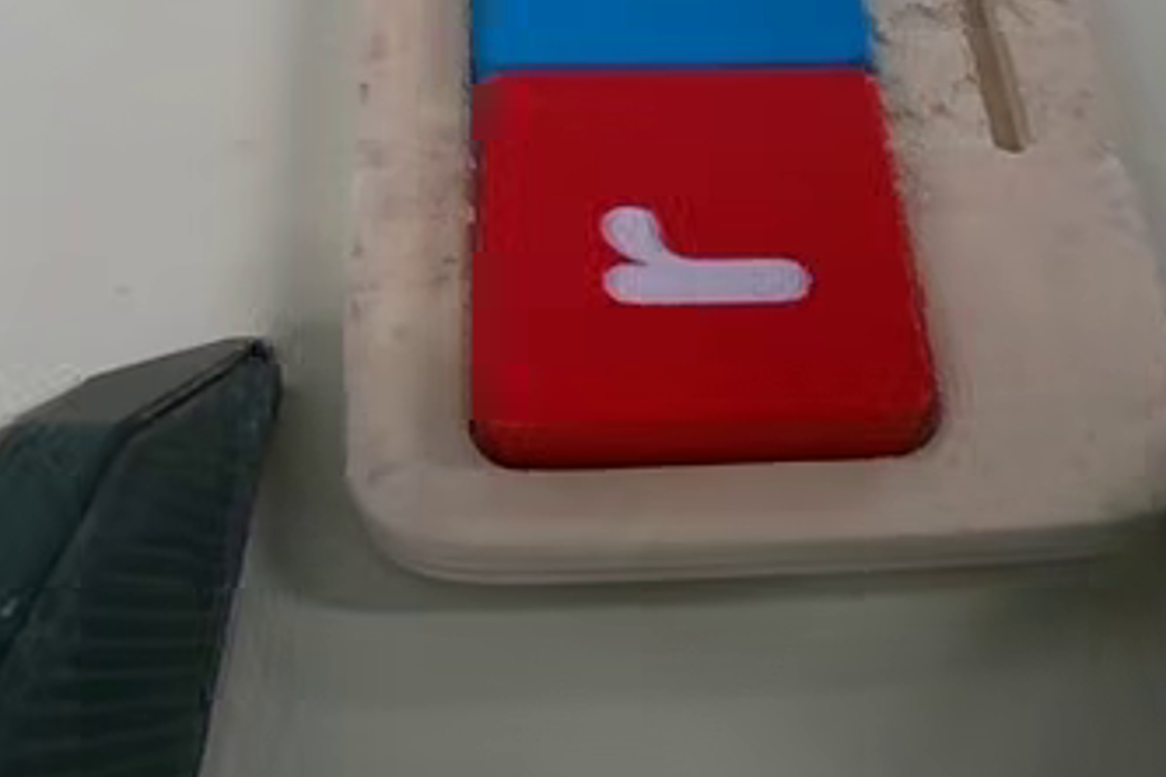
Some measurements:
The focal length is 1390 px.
What would the coordinates of the red square tile be in the camera's reference frame (x right, y up, z backward), in centimeters?
(0.4, 0.3, -9.5)
